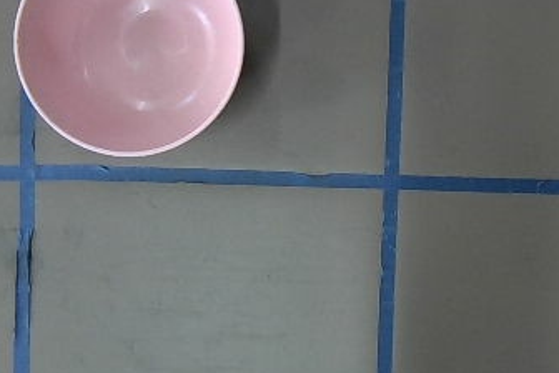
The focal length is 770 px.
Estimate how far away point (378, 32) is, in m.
0.51
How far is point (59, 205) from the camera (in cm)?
51.1
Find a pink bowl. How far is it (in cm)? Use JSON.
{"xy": [128, 42], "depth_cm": 50.3}
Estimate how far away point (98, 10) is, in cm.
49.6
